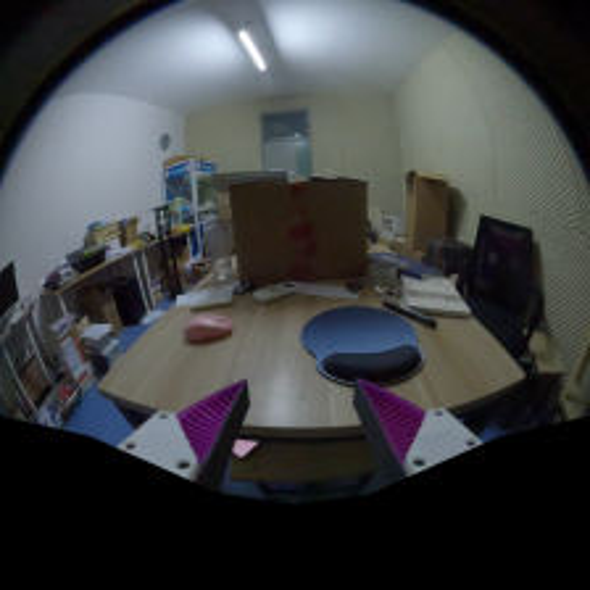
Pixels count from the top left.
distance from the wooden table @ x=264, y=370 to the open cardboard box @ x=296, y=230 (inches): 17.4
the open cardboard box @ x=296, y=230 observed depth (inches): 26.2
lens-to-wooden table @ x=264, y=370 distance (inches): 14.0
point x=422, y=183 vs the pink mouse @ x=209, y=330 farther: point x=422, y=183
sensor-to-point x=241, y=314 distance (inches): 21.3
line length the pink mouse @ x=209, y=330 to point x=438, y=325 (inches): 19.3
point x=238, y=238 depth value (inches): 26.1
